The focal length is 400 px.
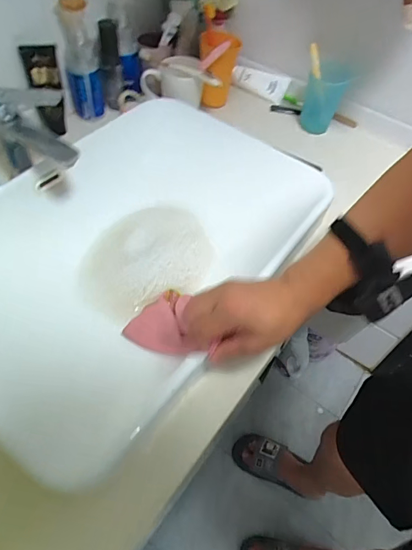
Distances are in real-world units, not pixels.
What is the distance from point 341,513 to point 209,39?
3.932ft

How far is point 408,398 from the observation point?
69.6cm

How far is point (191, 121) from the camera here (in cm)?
71.4

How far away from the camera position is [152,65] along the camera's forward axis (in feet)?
2.566

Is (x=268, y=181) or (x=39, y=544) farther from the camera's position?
(x=268, y=181)

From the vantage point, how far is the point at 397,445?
0.680m

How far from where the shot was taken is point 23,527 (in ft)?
1.338

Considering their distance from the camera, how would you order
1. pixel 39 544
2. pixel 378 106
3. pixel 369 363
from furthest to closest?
pixel 369 363
pixel 378 106
pixel 39 544

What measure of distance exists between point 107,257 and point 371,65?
60.2 cm

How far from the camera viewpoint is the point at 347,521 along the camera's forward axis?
1066mm

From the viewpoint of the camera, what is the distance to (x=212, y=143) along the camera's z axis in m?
0.726

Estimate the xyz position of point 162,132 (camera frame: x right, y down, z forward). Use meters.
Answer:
(-0.079, -0.260, 0.725)

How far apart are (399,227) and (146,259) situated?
40.3 centimetres

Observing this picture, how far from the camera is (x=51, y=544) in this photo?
1.329 ft

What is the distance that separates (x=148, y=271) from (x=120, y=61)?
16.55 inches

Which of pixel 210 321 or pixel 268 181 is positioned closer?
pixel 210 321

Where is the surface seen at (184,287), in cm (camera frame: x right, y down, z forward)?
(-3.4, 1.9, 64.2)

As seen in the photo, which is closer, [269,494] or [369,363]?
[269,494]

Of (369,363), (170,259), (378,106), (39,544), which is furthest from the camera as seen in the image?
(369,363)

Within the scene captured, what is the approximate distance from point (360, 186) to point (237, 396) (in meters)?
0.586

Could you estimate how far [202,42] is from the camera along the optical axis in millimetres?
778

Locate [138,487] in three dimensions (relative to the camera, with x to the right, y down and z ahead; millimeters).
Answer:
(-75, 235, 445)

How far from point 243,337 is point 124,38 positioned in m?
0.630
